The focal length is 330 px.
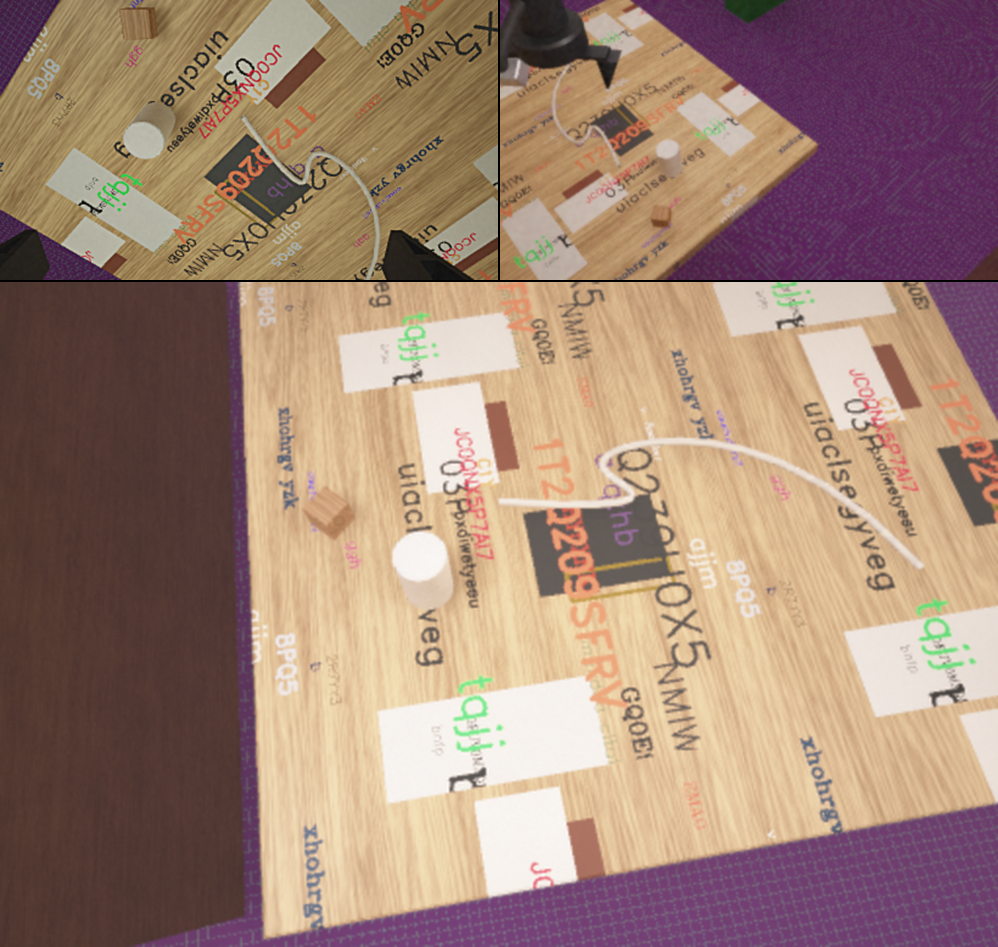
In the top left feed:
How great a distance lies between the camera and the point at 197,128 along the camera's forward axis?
404 mm

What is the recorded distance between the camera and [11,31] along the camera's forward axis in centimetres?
116.9

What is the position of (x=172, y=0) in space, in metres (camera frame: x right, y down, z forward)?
(-0.081, -0.146, 0.343)

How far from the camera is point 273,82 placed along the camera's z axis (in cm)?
38.3

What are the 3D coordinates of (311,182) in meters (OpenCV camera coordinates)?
(0.081, 0.056, 0.441)

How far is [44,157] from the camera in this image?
1.356ft

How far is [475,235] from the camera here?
1.599 feet

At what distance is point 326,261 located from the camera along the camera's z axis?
500 millimetres

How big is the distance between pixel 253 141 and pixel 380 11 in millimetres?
201

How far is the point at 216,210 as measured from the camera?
0.455 m

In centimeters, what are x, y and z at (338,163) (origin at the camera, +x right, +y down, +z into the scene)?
(11.3, 3.0, 42.4)

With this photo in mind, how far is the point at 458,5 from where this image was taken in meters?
0.356

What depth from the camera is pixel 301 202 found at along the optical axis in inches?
17.89
